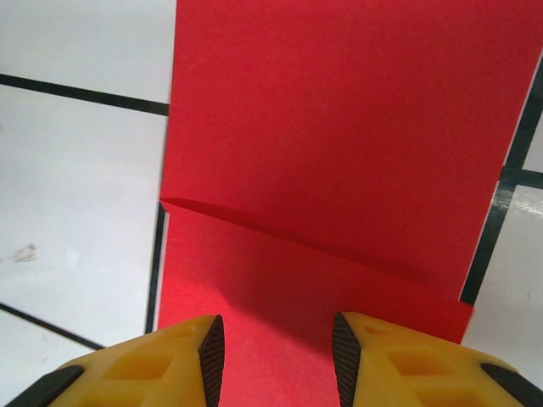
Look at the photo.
Q: Sideways and up-down adjustment to point the claw at the paper @ column 339, row 127 in mm? Return JSON. Positive means right and up.
A: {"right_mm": 17, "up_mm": 50}
Q: How far does the hand need to go straight ahead to be even with the paper @ column 339, row 127 in mm? Return JSON.
A: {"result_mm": 27}
